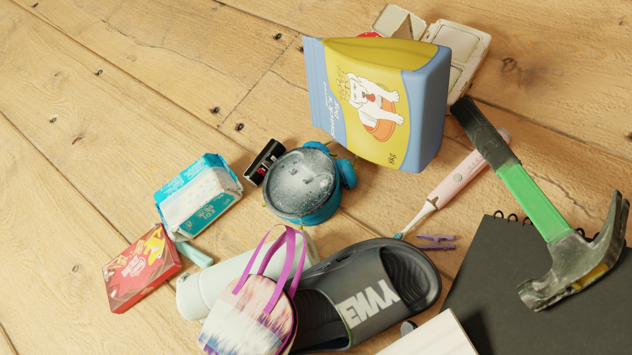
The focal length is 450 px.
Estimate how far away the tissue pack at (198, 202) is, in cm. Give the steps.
Edges: (163, 226), (233, 172)
Physical size parallel to the image plane ≈ 14.4 cm
Size in the image = √((233 - 163)² + (226 - 172)²) = 88 px
Distance = focal length · physical size / size in the image = 450 · 14.4 / 88 = 73.6 cm
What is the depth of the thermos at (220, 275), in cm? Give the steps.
Edges: (176, 306), (311, 239)
Physical size parallel to the image plane ≈ 21.2 cm
Size in the image = √((311 - 176)² + (306 - 239)²) = 151 px
Distance = focal length · physical size / size in the image = 450 · 21.2 / 151 = 63.2 cm
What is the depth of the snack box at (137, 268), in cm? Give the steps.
Edges: (107, 296), (173, 243)
Physical size parallel to the image plane ≈ 13.7 cm
Size in the image = √((173 - 107)² + (296 - 243)²) = 85 px
Distance = focal length · physical size / size in the image = 450 · 13.7 / 85 = 72.5 cm
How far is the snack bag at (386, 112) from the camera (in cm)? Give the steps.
Edges: (308, 95), (447, 95)
Physical size parallel to the image plane ≈ 19.6 cm
Size in the image = 447 - 308 = 139 px
Distance = focal length · physical size / size in the image = 450 · 19.6 / 139 = 63.5 cm
